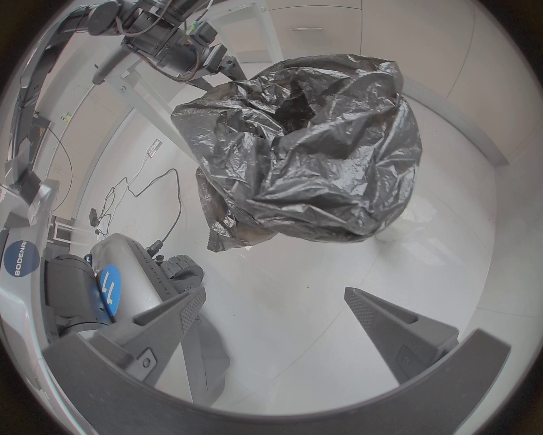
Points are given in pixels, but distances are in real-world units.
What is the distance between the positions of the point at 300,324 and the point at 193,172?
2.023ft

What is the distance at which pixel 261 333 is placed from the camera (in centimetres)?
32.4

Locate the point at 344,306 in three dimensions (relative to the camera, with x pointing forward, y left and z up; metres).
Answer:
(0.297, -0.176, -0.212)

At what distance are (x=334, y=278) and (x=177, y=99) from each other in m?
1.458

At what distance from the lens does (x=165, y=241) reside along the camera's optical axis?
0.475 metres

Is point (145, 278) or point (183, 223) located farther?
point (183, 223)

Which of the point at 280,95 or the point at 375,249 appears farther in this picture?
the point at 375,249

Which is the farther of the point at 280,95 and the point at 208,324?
the point at 208,324

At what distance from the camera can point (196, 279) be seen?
1.172 feet

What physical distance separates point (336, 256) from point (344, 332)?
0.650 feet

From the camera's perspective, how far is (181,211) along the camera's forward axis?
0.483m

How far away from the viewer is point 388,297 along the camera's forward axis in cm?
27.2

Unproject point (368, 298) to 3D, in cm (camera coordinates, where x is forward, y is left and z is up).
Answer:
(6.7, -5.5, -4.6)

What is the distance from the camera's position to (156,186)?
0.572m

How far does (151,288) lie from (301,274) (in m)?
0.315

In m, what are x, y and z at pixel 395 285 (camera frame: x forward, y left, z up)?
(0.274, -0.306, -0.166)

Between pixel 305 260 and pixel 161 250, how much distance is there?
1.698ft

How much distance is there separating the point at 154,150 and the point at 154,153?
0.113ft

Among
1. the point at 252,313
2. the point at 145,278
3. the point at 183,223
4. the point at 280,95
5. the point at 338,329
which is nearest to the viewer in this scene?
the point at 280,95

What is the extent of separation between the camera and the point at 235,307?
357 millimetres

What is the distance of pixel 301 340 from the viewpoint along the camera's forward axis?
298 millimetres

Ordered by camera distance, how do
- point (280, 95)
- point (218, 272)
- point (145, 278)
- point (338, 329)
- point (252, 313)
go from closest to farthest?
point (280, 95), point (145, 278), point (338, 329), point (252, 313), point (218, 272)

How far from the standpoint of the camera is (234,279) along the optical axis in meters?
0.377
